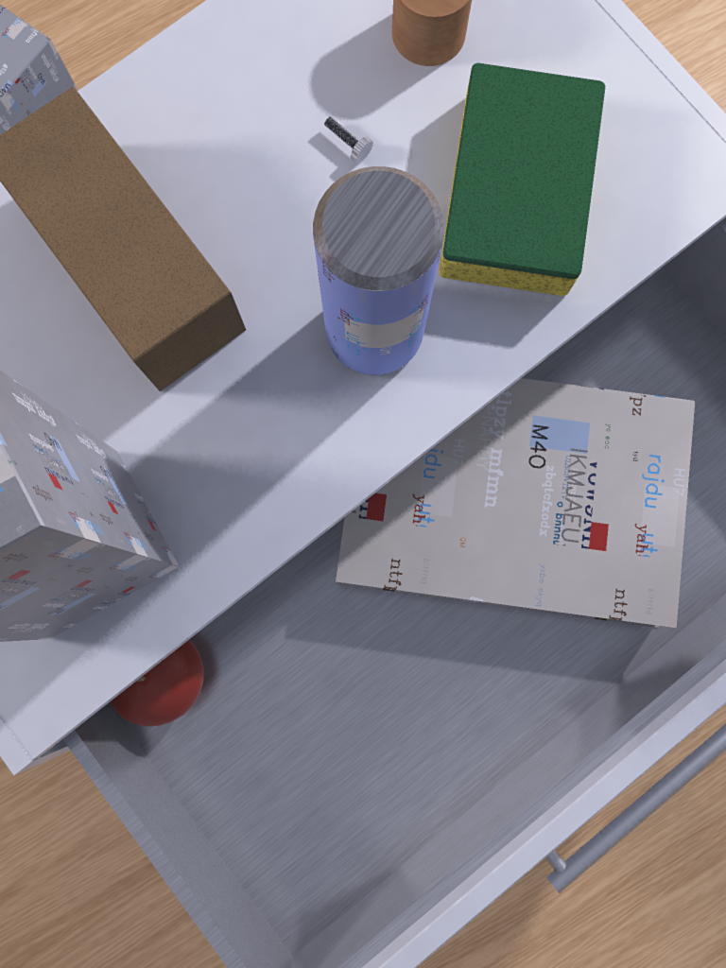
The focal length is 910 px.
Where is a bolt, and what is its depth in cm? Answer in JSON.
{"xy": [354, 143], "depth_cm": 50.1}
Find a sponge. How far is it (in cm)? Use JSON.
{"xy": [523, 180], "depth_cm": 47.4}
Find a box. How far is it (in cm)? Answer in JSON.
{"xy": [117, 239], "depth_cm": 44.1}
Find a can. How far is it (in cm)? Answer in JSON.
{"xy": [376, 266], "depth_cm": 35.9}
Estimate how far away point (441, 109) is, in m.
0.514
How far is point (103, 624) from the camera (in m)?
0.471
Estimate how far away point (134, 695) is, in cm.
52.7
